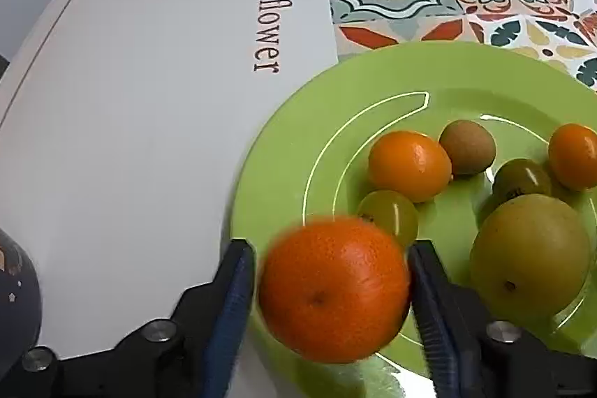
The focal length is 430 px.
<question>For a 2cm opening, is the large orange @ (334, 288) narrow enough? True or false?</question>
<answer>false</answer>
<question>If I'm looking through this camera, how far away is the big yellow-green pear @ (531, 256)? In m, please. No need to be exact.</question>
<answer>0.14m from the camera.</answer>
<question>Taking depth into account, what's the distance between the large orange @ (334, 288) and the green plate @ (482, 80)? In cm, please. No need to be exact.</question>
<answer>Looks like 18cm.</answer>
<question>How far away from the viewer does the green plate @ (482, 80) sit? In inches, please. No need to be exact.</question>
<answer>The camera is 9in from the green plate @ (482, 80).</answer>
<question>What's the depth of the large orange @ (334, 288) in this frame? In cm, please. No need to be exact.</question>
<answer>The camera is 9cm from the large orange @ (334, 288).</answer>
